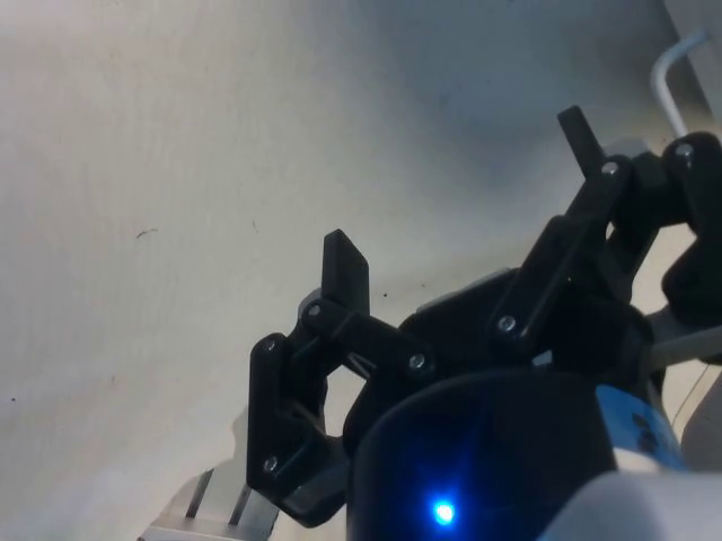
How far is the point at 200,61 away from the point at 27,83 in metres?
0.115

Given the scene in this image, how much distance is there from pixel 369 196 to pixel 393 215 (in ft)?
0.086

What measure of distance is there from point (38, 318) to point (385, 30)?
33.6cm

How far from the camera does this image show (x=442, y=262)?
582mm

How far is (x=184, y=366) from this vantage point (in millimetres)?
563

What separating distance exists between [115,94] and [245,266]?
0.156 meters

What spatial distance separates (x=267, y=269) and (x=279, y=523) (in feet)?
0.811

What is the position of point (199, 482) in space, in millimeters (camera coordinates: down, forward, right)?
(177, 608, -145)

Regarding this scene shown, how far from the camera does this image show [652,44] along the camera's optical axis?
553 millimetres

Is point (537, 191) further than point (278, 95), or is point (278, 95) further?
point (537, 191)

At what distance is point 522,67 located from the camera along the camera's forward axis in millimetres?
536

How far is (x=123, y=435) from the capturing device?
0.571m

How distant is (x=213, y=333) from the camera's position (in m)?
0.558

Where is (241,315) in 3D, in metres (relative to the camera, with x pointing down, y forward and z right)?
(0.027, 0.558, -0.099)

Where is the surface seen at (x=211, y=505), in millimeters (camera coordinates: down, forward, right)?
(199, 617, -136)

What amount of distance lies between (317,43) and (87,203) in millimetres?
203

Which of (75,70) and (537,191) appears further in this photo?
(537,191)

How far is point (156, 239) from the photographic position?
1.710 feet

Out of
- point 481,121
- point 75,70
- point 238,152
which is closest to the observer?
point 75,70

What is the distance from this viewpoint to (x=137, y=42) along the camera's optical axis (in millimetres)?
471

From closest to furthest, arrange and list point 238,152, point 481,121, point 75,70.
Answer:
1. point 75,70
2. point 238,152
3. point 481,121

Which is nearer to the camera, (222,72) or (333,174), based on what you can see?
(222,72)

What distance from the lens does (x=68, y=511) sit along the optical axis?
0.583m
